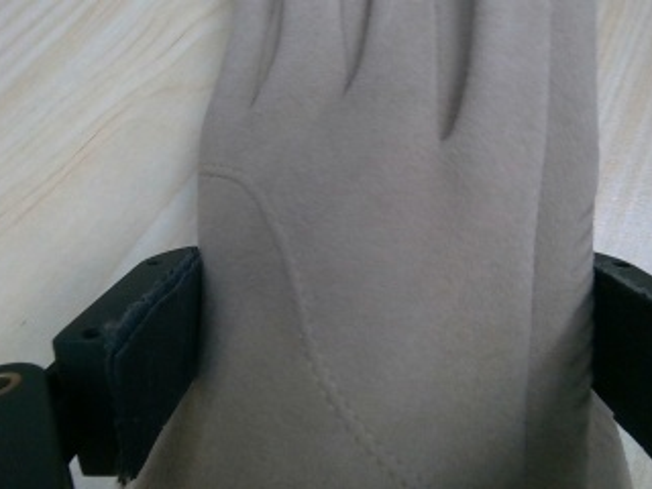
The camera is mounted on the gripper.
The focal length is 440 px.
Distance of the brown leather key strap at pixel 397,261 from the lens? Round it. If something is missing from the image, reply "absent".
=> absent
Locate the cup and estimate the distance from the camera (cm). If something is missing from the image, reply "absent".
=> absent
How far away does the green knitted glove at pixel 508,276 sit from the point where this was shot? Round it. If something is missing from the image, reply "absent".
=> absent
